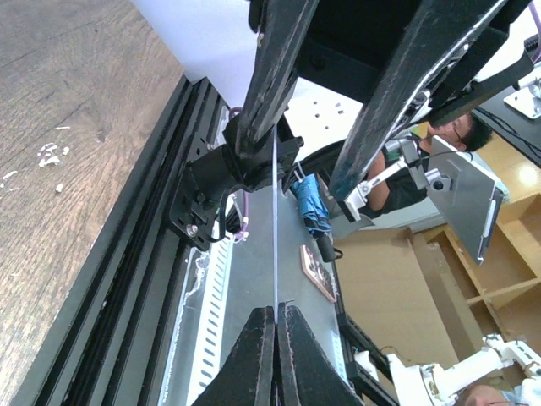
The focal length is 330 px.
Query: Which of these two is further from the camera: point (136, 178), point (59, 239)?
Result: Point (136, 178).
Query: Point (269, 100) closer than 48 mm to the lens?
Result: No.
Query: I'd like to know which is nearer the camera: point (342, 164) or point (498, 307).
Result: Point (342, 164).
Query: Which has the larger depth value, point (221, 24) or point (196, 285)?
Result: Point (221, 24).
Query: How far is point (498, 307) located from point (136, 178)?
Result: 3520 mm.
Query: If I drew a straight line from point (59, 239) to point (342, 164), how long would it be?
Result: 245 mm.
